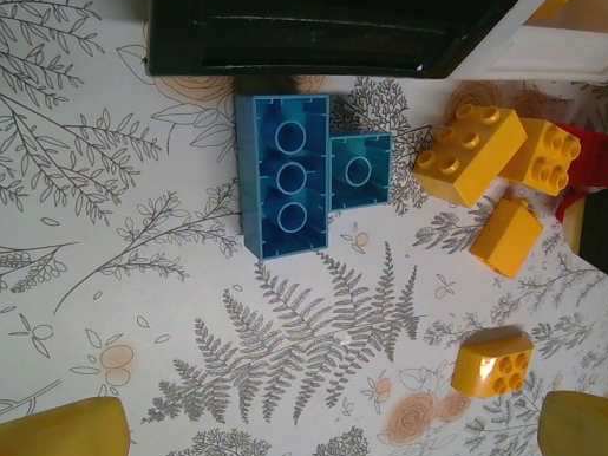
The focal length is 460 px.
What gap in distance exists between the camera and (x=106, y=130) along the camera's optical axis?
0.558ft

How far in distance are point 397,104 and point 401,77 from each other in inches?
1.56

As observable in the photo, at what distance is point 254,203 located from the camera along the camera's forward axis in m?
0.182

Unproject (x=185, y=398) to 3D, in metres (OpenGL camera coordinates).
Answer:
(-0.056, -0.081, -0.216)

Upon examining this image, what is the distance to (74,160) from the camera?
168mm

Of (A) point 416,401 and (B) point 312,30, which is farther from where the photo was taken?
(A) point 416,401

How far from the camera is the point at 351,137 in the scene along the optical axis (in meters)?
0.189

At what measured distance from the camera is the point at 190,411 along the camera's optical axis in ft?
0.718

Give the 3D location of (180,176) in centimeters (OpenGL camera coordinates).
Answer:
(-4.9, 2.0, -18.6)

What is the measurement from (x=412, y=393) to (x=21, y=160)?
9.76 inches

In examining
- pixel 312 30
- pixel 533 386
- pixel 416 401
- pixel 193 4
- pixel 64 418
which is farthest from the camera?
pixel 533 386

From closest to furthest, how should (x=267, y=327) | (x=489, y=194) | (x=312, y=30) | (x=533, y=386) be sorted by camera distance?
(x=312, y=30) → (x=267, y=327) → (x=489, y=194) → (x=533, y=386)

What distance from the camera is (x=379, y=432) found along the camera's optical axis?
0.939 feet

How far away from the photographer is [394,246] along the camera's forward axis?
24.8 centimetres

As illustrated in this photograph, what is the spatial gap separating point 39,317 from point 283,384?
0.120 metres

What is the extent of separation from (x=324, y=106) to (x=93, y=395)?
15.3 cm

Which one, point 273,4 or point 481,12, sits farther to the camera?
point 481,12

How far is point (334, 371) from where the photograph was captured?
0.253 m

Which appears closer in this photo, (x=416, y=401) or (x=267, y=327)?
(x=267, y=327)

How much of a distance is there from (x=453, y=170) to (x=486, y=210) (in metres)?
0.073

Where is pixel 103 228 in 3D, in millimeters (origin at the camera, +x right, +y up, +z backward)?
(-77, 0, -179)

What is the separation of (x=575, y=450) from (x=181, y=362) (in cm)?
17.0

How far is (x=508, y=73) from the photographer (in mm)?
204
